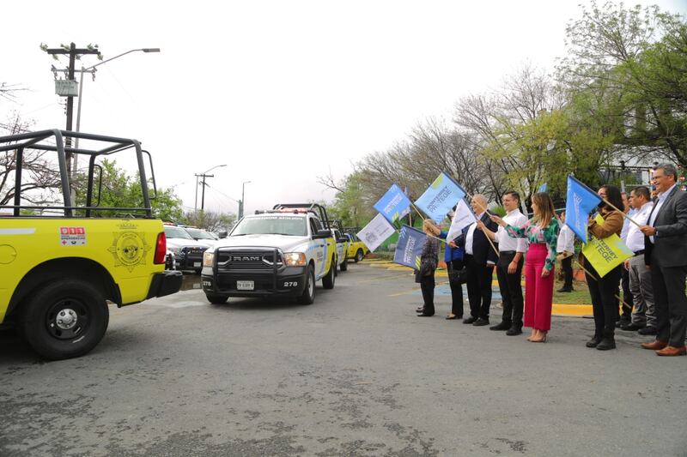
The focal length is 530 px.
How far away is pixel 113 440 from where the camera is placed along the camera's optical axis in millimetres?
3564

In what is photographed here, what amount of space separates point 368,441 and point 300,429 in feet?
1.71

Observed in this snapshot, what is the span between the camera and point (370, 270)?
22312 millimetres

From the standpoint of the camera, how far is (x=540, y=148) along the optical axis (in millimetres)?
28375

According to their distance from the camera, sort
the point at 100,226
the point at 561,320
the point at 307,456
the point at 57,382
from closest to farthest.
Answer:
the point at 307,456, the point at 57,382, the point at 100,226, the point at 561,320

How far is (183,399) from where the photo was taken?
4.41 m

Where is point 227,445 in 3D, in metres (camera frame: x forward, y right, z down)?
(3.47, -0.76, 1.43)

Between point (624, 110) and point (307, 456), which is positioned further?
point (624, 110)

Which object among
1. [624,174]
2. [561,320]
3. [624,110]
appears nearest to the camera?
[561,320]

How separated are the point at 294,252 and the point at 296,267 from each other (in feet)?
1.01

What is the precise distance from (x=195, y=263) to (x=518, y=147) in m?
19.2

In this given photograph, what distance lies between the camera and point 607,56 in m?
26.3

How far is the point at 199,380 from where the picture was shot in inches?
197

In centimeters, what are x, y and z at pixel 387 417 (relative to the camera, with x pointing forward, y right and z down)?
(401, 34, 144)

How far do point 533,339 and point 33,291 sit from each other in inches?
233

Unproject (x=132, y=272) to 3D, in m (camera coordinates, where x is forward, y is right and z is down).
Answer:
(6.28, -2.51, 0.52)

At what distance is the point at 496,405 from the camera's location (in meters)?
4.28

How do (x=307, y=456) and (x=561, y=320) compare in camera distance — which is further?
(x=561, y=320)

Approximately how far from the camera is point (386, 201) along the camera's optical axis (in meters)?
11.4

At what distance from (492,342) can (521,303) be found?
87 centimetres

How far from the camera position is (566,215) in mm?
6605

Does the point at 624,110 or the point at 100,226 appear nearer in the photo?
the point at 100,226

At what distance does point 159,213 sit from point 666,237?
28.6 m
